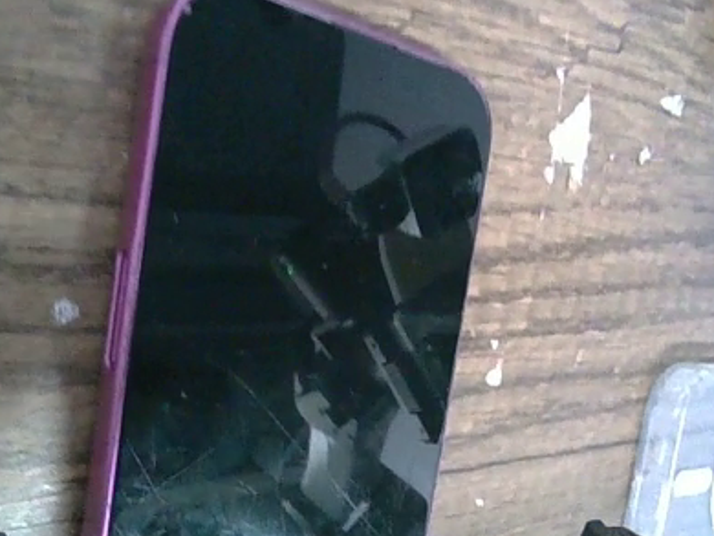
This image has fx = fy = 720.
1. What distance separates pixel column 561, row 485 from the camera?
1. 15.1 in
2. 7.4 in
2.
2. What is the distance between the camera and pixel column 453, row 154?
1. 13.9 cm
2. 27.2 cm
1.
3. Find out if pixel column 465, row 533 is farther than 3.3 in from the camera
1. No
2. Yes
2.
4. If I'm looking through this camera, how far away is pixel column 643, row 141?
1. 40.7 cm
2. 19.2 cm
2.
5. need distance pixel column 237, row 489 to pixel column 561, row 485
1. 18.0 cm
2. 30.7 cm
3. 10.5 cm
3.
